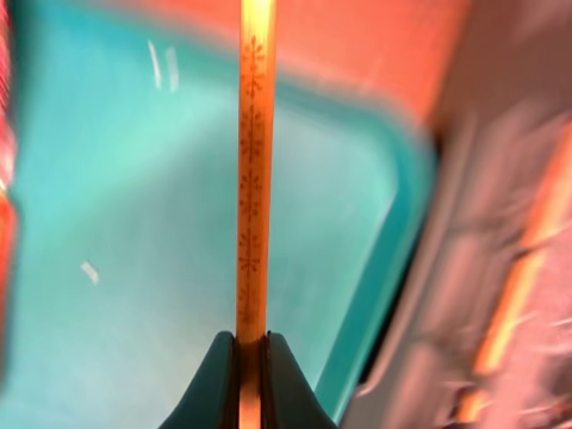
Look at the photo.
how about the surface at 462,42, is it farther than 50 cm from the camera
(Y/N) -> N
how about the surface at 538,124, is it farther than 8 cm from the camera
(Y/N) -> Y
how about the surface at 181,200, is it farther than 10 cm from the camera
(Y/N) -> Y
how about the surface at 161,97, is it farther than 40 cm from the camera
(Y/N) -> N
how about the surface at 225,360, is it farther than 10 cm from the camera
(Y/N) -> N
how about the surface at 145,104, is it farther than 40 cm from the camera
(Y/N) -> N
